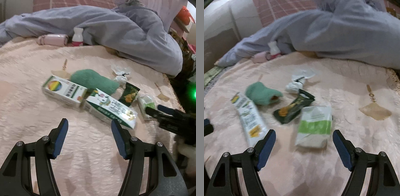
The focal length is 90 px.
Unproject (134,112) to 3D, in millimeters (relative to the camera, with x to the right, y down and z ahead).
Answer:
(86, 34, 202)

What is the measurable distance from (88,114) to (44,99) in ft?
0.38

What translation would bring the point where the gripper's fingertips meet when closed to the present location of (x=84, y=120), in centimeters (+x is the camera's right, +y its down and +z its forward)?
(-1.8, 1.3, 7.0)

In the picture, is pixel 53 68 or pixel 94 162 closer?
pixel 94 162

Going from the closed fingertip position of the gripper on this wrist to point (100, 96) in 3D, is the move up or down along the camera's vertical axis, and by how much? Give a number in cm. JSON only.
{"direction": "up", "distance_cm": 3.9}

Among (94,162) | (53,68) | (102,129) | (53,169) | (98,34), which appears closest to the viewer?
(53,169)

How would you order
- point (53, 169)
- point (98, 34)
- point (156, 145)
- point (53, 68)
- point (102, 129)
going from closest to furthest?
point (156, 145) < point (53, 169) < point (102, 129) < point (53, 68) < point (98, 34)

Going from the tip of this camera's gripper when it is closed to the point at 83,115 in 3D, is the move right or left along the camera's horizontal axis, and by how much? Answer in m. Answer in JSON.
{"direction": "left", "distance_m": 0.021}

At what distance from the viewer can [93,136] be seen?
0.18m

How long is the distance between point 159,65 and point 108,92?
0.29 meters

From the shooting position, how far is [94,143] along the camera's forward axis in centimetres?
17.3

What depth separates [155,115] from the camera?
0.17 meters

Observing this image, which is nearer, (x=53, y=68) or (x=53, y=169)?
(x=53, y=169)

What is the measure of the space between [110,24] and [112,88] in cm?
26.9

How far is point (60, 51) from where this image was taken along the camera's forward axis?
310mm

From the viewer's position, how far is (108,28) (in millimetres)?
295

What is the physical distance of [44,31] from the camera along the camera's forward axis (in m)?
0.33

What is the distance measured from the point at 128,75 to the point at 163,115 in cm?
22.3

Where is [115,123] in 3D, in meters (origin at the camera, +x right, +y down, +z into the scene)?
(0.021, 0.030, 0.106)

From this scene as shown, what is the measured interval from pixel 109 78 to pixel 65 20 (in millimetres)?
346

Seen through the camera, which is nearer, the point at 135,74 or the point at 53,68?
the point at 53,68

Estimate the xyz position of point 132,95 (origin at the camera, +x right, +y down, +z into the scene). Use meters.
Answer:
(0.099, -0.006, 0.253)

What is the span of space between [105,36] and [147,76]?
24.7cm

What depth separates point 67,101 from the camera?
0.20 metres

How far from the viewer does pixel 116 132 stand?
96 millimetres

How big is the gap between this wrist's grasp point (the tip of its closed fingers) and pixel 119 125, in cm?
4.6

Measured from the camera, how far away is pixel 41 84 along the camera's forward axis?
223mm
